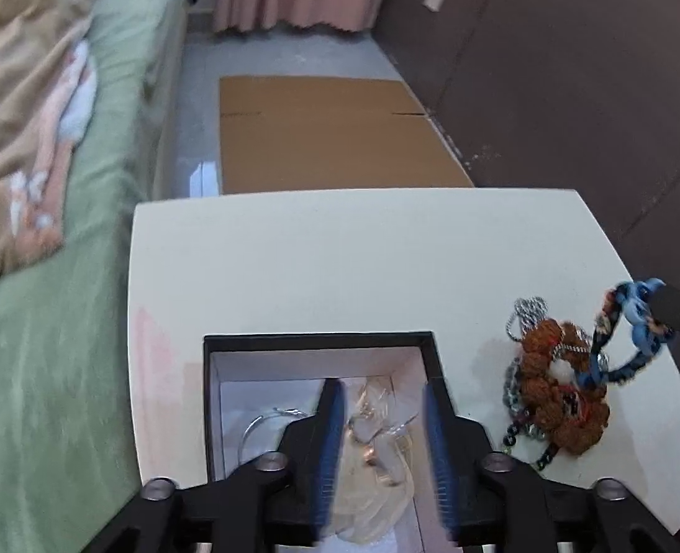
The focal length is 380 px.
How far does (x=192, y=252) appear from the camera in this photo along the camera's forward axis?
0.238 meters

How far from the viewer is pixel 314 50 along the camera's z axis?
4.437 feet

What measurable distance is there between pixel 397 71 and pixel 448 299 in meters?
1.398

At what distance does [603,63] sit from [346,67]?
0.978m

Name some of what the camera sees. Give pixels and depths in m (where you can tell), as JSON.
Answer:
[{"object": "green cover", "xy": [7, 393]}, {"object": "gold butterfly brooch", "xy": [376, 443], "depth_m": 0.182}, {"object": "white table", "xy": [354, 256], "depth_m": 0.263}, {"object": "black jewelry box", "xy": [317, 340], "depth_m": 0.167}]

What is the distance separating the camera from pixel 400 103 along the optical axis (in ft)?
4.029

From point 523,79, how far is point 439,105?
0.384m

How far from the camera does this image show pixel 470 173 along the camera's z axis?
105.8cm

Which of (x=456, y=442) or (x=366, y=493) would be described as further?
(x=366, y=493)

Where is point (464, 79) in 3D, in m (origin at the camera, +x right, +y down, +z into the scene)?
(0.361, -0.605, 1.007)

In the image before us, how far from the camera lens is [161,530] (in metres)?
0.055

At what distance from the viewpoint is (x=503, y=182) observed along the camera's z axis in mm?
935

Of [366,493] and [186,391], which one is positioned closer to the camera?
[366,493]

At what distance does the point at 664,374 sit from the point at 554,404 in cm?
17.3

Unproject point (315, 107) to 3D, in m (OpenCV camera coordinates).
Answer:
(-0.087, -0.528, 1.115)

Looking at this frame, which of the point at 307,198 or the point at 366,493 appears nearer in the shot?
the point at 366,493

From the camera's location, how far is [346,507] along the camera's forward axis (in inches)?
6.48

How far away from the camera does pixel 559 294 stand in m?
0.283
